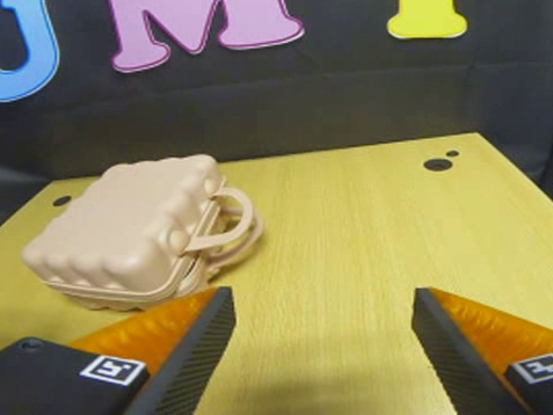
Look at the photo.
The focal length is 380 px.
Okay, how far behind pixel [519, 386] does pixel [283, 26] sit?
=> ~20.3 inches.
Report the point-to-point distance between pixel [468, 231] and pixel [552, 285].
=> ~6.5 inches.
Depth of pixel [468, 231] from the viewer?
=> ~19.3 inches.
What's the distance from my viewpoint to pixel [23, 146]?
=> ~30.2 inches.
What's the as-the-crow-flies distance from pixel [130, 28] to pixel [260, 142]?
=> ~15.0 inches.
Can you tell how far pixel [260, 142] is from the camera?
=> ~30.6 inches.
